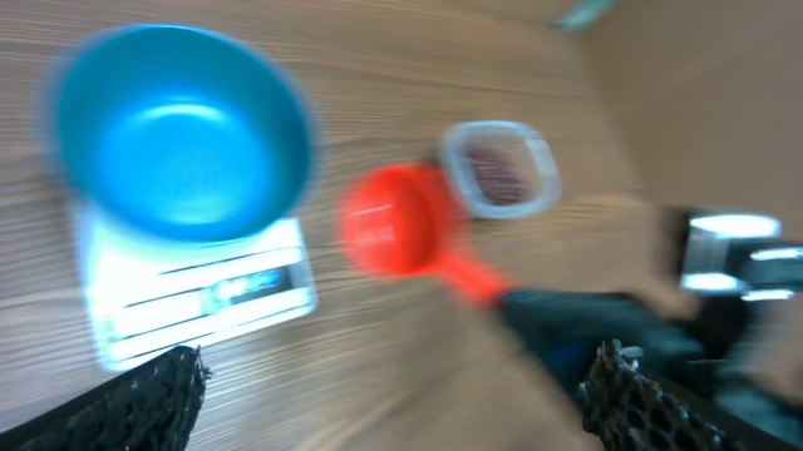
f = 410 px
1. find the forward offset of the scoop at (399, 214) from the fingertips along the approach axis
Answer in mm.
152 mm
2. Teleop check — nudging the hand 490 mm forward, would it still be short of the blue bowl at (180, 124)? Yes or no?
No
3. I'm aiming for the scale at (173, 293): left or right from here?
Left
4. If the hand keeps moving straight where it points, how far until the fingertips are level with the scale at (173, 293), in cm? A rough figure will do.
18 cm
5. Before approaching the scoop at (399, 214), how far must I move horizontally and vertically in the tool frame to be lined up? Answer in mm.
Left by 2 mm, then down by 29 mm
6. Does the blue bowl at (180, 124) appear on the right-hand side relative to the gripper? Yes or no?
No
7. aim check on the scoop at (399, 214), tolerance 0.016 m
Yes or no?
No
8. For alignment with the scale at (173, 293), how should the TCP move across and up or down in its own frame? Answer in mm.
Left by 175 mm, then down by 110 mm
